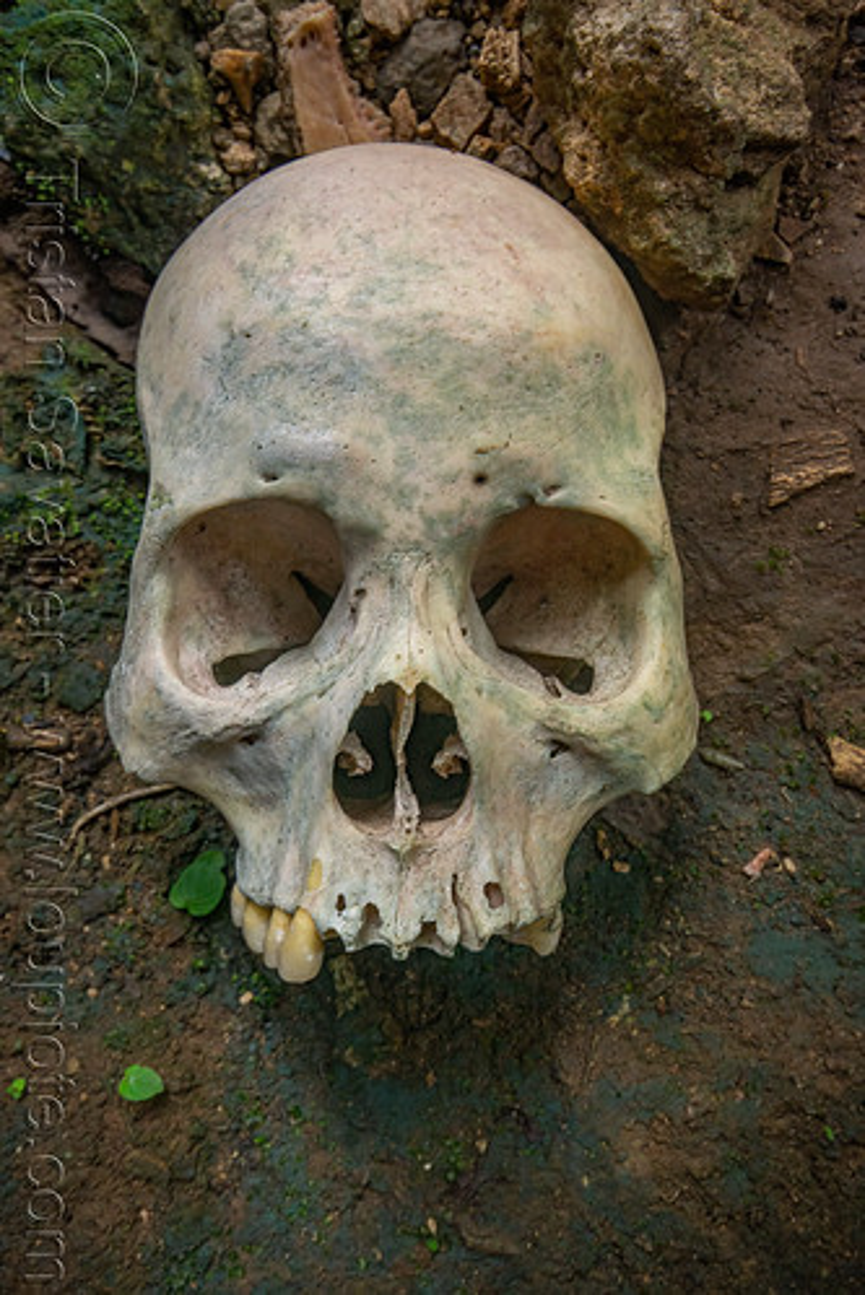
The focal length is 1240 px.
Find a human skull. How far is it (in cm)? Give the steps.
Location: (403, 551)
Edges: (388, 146), (403, 956)
Apparent size = √((403 - 388)² + (956 - 146)²) = 810 px
True size ≈ 17.5 cm
Depth = focal length × true size / apparent size = 1240 × 17.5 / 810 = 26.8 cm
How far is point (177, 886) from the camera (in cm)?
32.8
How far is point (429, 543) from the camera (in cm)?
26.3
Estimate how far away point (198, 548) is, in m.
0.287
